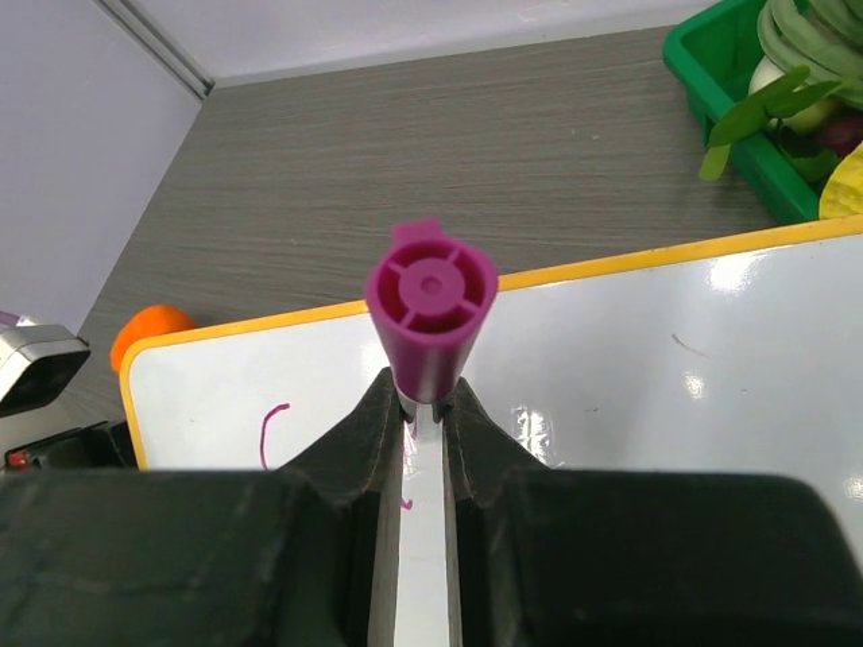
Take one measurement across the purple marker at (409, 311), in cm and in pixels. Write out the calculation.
Actual size ≈ 1.5 cm
Endpoints: (366, 291), (473, 341)
Size in pixels = sqrt((473 - 366)^2 + (341 - 291)^2) = 118 px
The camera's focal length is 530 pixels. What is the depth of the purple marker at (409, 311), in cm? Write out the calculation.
Depth = focal length * actual size / size in pixels = 530 * 1.5 / 118 = 6.7 cm
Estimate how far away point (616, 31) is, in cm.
45.2
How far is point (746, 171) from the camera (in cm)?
31.9
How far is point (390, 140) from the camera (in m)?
0.51
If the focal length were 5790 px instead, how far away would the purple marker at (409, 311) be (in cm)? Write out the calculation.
Depth = focal length * actual size / size in pixels = 5790 * 1.5 / 118 = 73.6 cm
